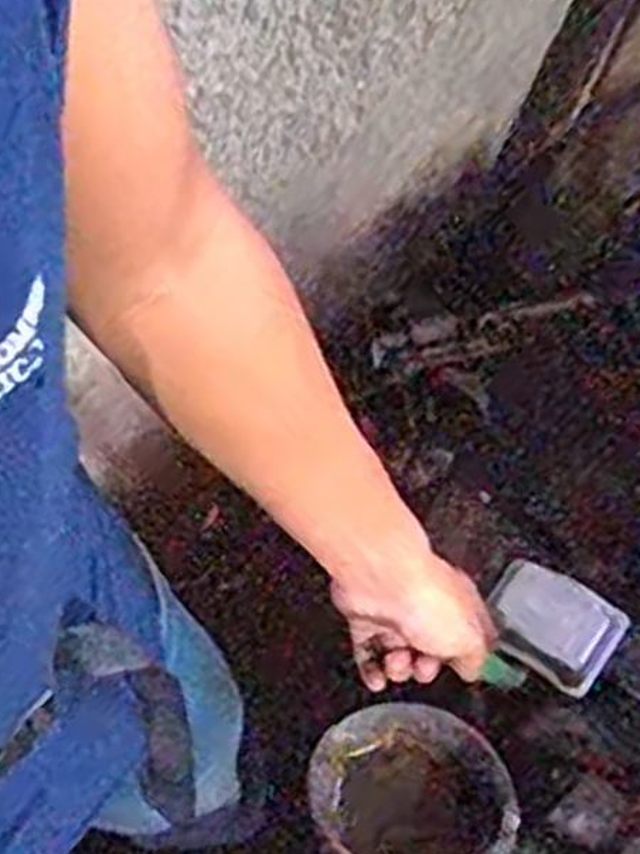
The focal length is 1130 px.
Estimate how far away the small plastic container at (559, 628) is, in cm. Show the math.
Endpoints: (493, 587), (608, 663)
Real span ≈ 9.3 cm
Apparent span = √((608 − 493)² + (663 − 587)²) = 138 px
Distance from the camera = focal length × real span ÷ apparent span = 1130 × 9.3 ÷ 138 = 76.2 cm
